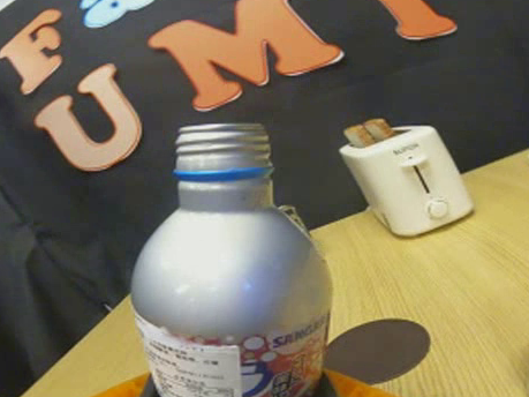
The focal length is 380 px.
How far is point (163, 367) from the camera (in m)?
0.11
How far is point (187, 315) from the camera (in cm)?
9.8
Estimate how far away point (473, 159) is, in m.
0.63
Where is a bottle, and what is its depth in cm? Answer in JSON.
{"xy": [231, 282], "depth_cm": 9.6}
